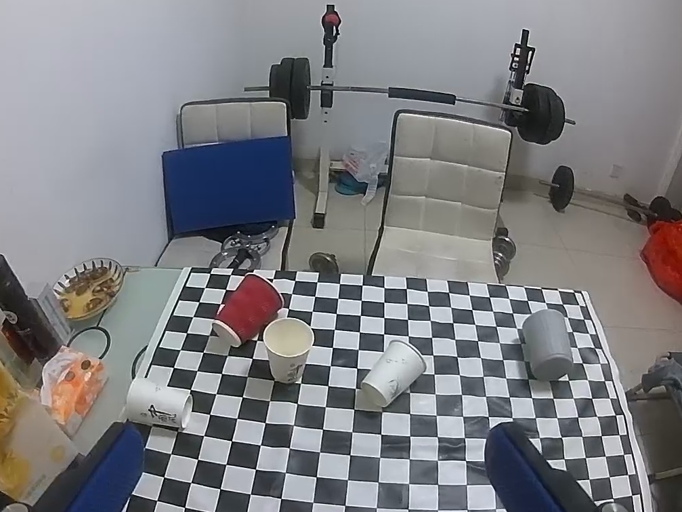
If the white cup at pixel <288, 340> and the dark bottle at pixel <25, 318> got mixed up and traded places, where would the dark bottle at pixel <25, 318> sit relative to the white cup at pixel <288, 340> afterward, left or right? Right.
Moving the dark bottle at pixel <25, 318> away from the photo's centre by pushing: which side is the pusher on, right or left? Right.
